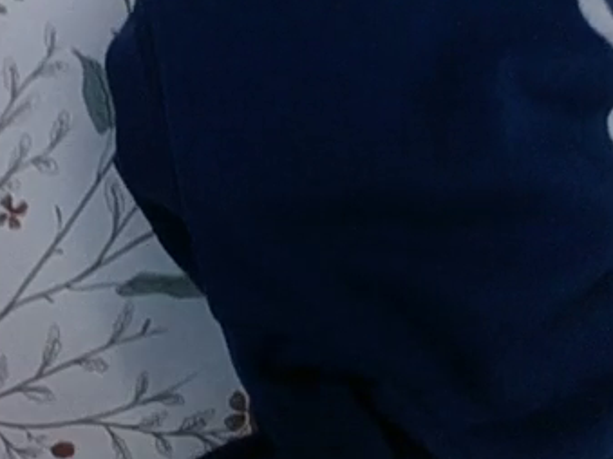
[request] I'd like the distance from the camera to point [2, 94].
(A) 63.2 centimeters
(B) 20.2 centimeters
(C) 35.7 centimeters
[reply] B
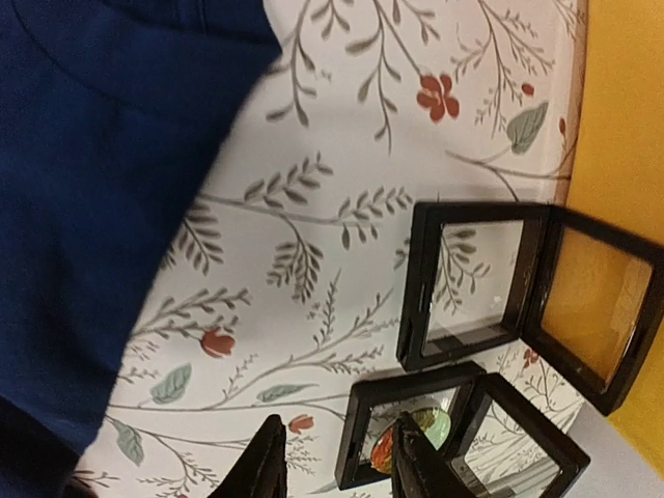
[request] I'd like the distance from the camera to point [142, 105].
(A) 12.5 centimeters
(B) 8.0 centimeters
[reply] B
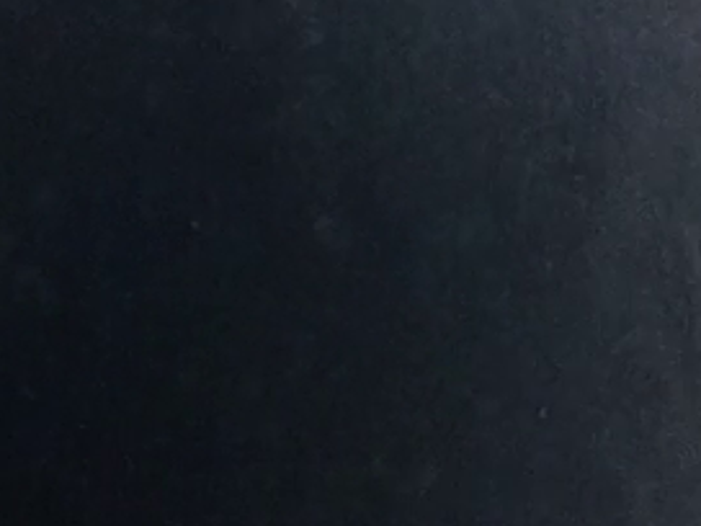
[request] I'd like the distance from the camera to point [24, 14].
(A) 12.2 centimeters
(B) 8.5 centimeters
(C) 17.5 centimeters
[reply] B
